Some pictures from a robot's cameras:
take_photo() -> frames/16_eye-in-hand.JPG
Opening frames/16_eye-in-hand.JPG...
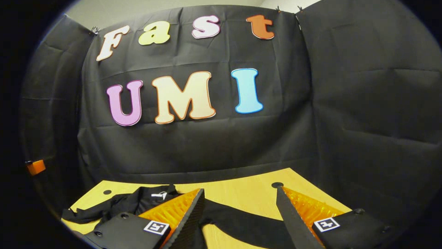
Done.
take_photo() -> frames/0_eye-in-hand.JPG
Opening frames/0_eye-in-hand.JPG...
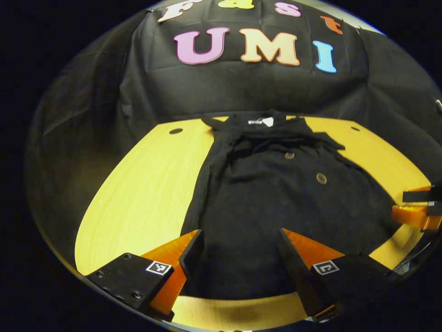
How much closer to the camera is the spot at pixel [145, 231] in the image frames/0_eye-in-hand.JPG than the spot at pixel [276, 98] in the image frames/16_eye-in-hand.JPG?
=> 718mm
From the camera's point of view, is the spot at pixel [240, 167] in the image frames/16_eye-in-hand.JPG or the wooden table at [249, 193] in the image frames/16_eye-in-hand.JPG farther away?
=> the spot at pixel [240, 167] in the image frames/16_eye-in-hand.JPG
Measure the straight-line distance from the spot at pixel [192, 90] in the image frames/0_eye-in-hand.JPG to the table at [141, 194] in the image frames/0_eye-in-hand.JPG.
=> 679mm
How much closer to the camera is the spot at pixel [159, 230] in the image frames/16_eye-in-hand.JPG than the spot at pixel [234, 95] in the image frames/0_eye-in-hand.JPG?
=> 622mm
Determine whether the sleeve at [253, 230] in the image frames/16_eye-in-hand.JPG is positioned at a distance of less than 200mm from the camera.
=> no
